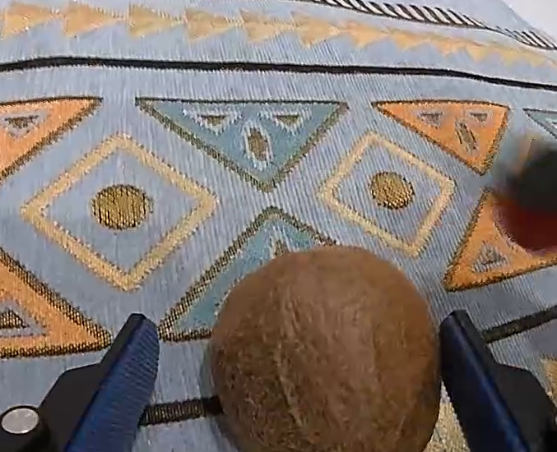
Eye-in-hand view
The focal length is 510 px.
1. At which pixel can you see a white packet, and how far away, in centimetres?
I can't see the white packet here.
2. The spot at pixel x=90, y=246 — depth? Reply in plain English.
About 14.3cm.
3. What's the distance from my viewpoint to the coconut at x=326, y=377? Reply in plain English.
That's 9.9cm.
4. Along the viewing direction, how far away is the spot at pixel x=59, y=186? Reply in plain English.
15.0cm or so.
